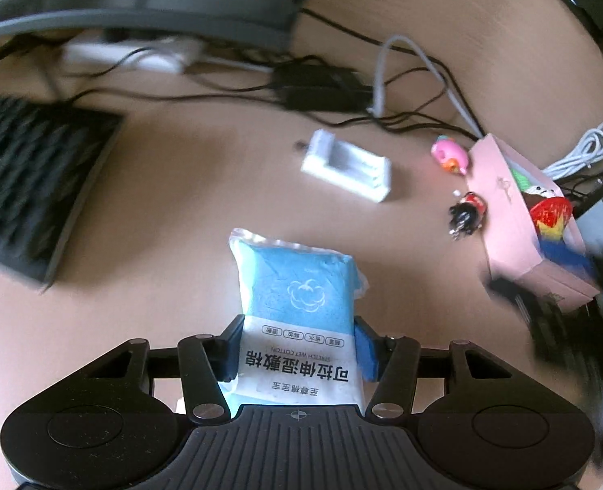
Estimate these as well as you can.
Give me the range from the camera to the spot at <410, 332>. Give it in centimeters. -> About 21 cm
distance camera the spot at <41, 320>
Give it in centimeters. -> About 13 cm
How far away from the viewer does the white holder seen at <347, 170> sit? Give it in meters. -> About 0.26 m
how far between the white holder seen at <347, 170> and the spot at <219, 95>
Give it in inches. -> About 6 in
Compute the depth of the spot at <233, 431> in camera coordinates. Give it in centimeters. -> About 5 cm
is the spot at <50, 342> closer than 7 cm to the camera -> No
